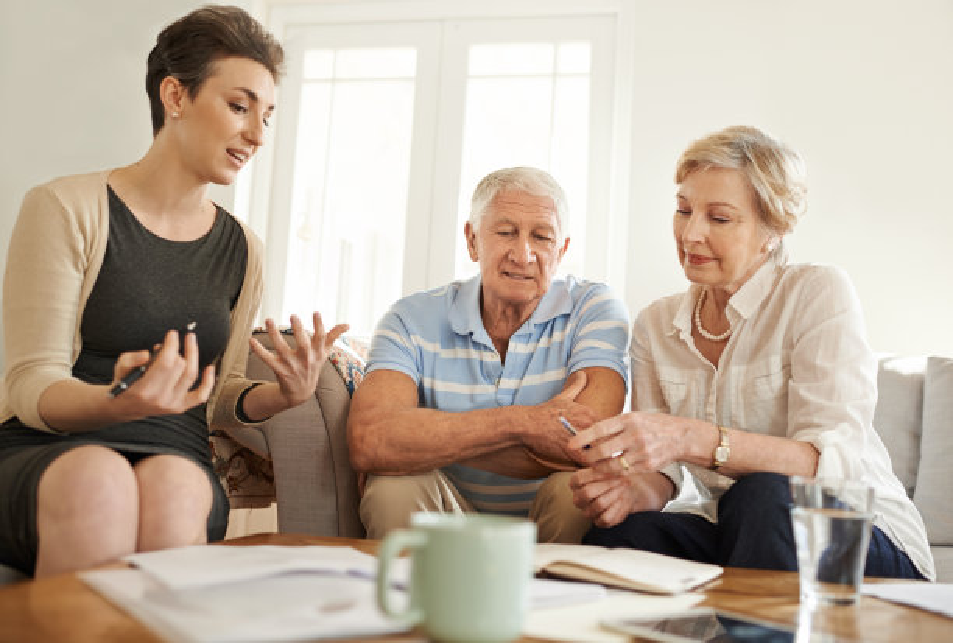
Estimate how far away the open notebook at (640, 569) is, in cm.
91.5
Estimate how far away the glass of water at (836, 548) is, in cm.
83.9
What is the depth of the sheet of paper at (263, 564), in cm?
76.6
